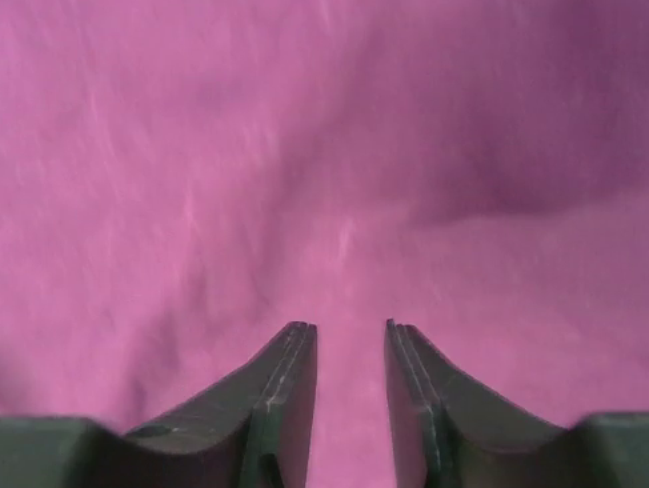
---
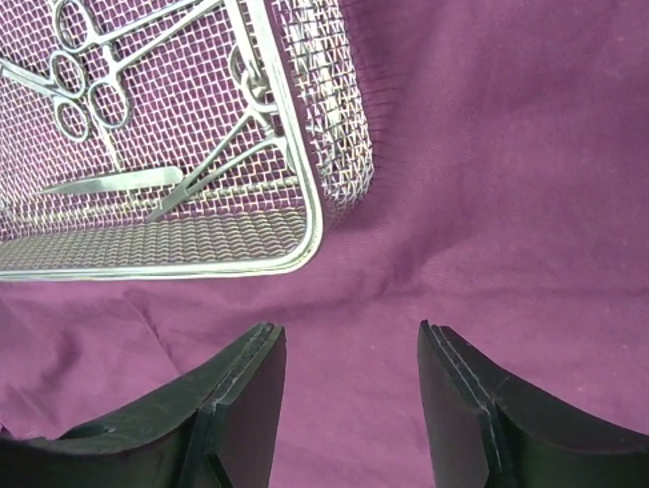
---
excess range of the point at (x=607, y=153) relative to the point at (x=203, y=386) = 8.8 centimeters
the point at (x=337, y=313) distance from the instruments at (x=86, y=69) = 19.2 centimeters
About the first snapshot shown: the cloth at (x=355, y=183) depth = 16.9 centimeters
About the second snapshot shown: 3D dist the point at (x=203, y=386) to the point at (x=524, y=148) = 15.4 centimeters
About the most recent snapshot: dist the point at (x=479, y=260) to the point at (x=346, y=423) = 13.5 centimeters
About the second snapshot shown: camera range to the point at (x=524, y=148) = 19.6 centimeters
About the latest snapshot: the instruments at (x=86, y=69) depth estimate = 29.5 centimeters
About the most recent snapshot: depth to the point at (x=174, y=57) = 26.5 centimeters
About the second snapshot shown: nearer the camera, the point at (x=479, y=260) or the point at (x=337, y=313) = the point at (x=479, y=260)
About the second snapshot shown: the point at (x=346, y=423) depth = 30.1 centimeters
